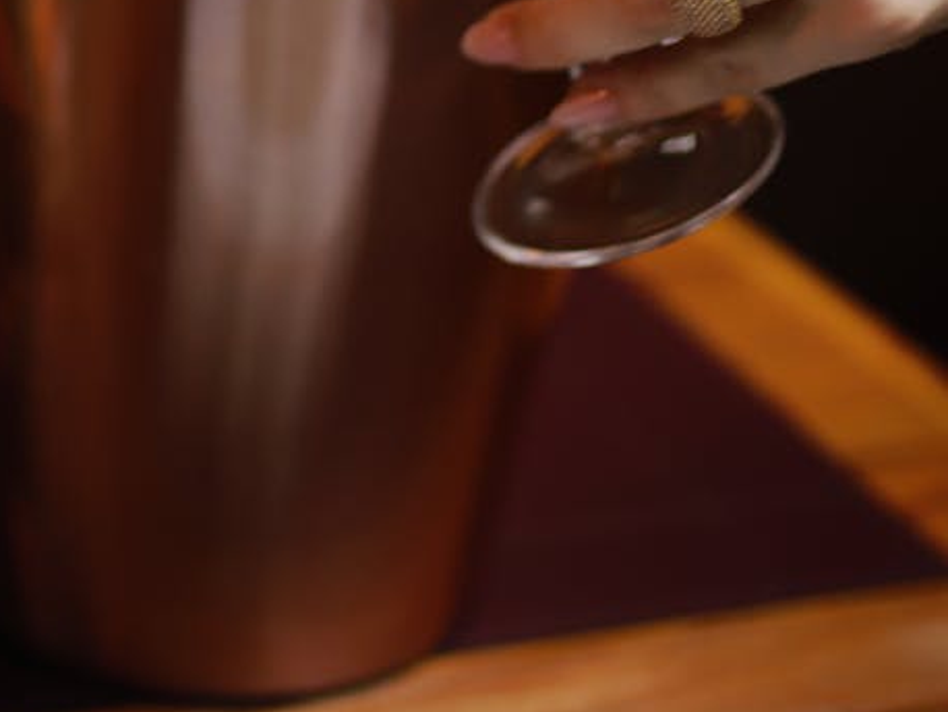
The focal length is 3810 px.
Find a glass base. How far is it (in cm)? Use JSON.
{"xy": [624, 185], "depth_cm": 80.1}
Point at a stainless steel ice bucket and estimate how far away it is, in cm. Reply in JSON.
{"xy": [199, 203], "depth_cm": 77.6}
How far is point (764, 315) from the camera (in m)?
1.002
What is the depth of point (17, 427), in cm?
80.9
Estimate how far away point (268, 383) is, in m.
0.789
